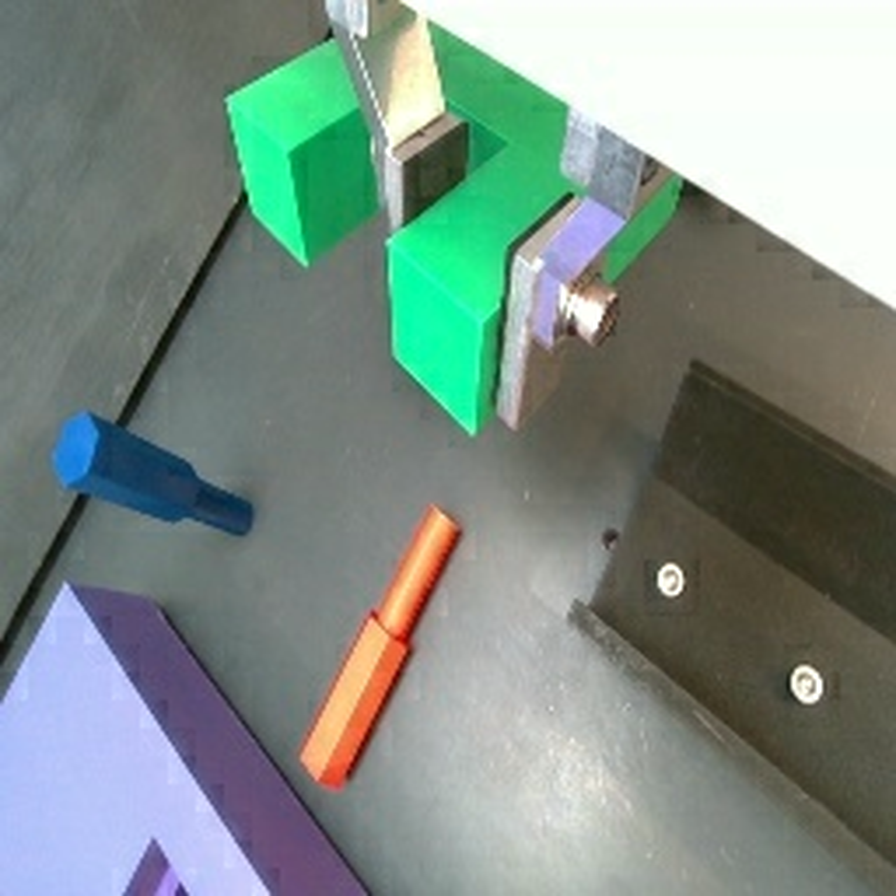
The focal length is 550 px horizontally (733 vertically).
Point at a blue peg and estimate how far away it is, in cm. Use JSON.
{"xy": [92, 456], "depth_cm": 20.0}
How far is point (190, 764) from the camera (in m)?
0.215
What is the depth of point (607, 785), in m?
0.212
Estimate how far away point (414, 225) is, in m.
0.139
